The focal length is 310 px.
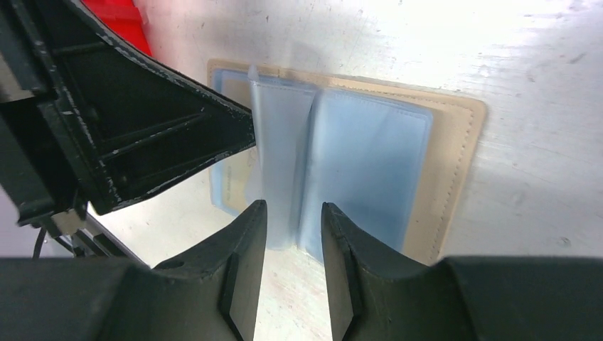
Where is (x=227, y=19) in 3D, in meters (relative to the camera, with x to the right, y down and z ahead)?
(-0.042, -0.089, 0.181)

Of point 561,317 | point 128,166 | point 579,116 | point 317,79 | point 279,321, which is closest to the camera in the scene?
point 561,317

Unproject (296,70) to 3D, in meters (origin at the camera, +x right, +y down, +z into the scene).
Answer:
(-0.001, -0.052, 0.162)

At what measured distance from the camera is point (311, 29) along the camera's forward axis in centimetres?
15.1

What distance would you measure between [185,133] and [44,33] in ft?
0.199

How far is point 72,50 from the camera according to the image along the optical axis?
4.10 inches

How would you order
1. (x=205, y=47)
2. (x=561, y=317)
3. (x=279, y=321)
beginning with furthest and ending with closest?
(x=279, y=321) > (x=205, y=47) > (x=561, y=317)

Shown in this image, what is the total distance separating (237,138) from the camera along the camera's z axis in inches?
6.35

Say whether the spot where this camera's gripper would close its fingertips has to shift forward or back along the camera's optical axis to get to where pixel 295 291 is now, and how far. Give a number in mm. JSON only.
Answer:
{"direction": "forward", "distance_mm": 61}

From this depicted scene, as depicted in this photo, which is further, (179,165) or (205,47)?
(205,47)

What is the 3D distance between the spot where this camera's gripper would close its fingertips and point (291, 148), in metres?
0.031

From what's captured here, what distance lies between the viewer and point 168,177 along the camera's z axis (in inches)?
5.52

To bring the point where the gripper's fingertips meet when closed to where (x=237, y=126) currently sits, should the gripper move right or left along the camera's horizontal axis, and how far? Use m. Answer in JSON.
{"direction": "left", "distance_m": 0.028}

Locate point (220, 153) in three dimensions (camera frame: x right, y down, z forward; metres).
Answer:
(-0.040, -0.008, 0.158)

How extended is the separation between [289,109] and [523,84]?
94 millimetres

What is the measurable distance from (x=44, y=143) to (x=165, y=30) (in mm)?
147

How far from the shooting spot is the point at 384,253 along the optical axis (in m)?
0.082

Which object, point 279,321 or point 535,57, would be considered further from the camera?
point 279,321

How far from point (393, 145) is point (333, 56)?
0.170 feet

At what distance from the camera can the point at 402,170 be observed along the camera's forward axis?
0.449 ft

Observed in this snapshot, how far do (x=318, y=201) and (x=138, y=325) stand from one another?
0.137 metres

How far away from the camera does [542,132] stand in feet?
0.354

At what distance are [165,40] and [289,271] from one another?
18.6 cm

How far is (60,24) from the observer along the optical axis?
3.95 inches

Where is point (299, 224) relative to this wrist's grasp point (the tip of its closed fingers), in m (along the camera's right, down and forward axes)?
(0.003, 0.015, 0.035)

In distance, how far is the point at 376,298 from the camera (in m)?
0.050

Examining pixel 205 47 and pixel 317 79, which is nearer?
pixel 317 79
